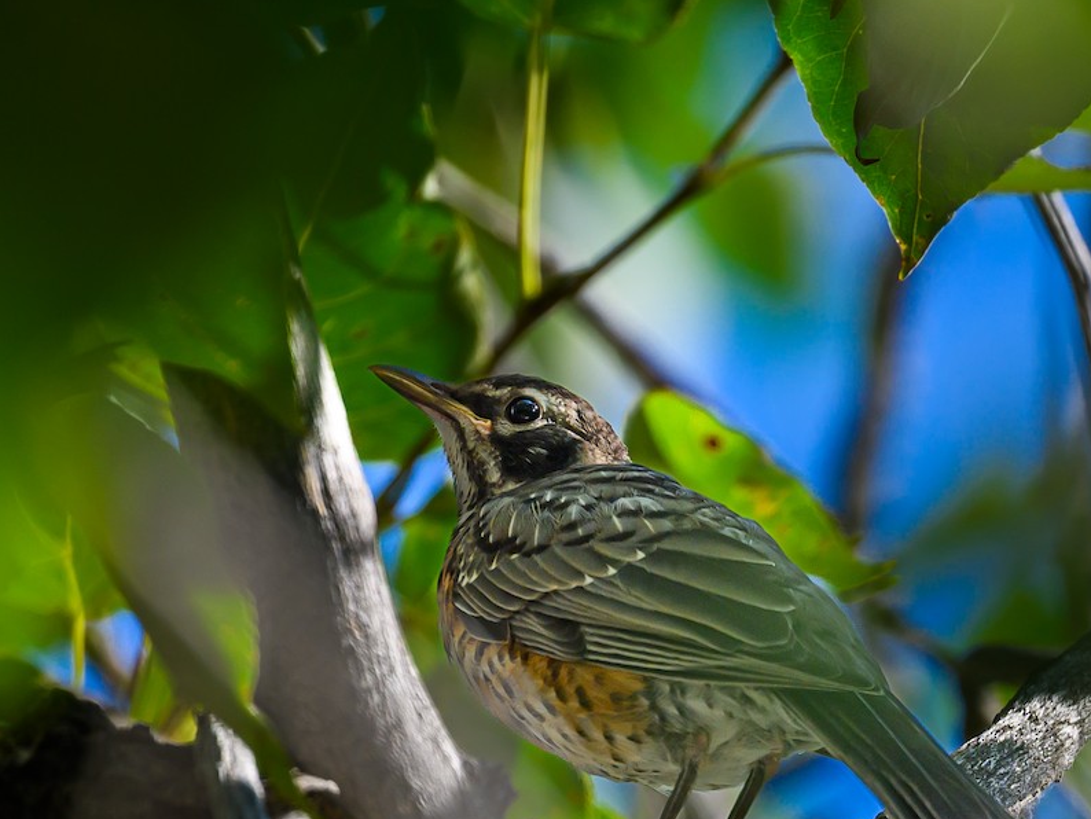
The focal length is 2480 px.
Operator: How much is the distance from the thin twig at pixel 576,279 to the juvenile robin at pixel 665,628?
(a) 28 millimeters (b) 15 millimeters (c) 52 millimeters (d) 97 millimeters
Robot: (d) 97 millimeters
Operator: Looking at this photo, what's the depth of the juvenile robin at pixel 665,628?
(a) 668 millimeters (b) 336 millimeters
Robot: (a) 668 millimeters
